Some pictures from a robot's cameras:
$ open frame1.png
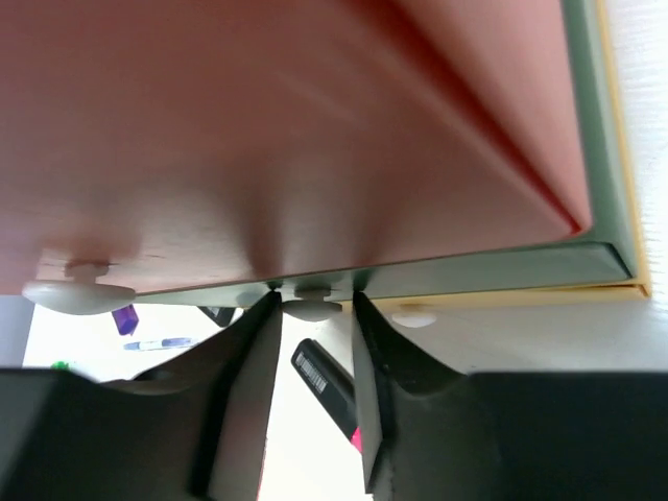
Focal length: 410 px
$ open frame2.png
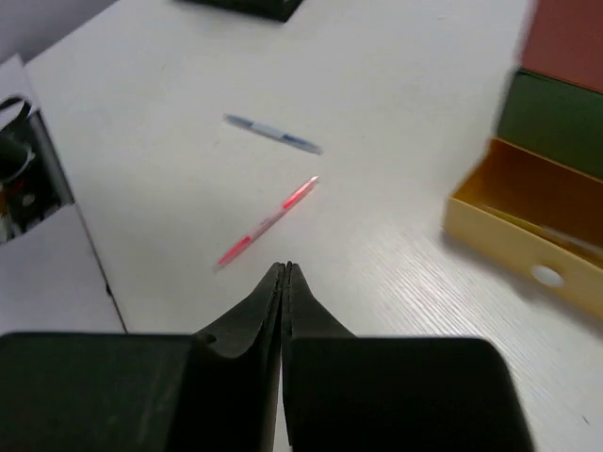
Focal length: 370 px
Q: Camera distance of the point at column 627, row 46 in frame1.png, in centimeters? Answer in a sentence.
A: It's roughly 19.0 cm from the lens.
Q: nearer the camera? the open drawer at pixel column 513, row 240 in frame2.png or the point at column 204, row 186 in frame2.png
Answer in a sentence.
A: That would be the open drawer at pixel column 513, row 240 in frame2.png.
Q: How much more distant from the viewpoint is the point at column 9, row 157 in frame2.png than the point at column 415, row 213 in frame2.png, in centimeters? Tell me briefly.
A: Roughly 13.3 cm farther from the camera.
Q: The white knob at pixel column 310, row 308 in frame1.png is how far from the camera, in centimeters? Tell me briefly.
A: Depth: 14.1 cm.
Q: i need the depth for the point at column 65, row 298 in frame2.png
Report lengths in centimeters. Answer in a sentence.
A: I'd say 43.8 cm.
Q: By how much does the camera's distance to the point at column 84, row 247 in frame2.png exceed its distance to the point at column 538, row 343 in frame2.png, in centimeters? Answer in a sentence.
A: The point at column 84, row 247 in frame2.png sits 16.0 cm further back.
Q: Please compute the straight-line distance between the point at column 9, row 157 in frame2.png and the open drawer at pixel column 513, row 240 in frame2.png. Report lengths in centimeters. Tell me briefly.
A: About 62.4 cm apart.
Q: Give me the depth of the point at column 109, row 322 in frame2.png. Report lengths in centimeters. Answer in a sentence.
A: Its depth is about 40.8 cm.
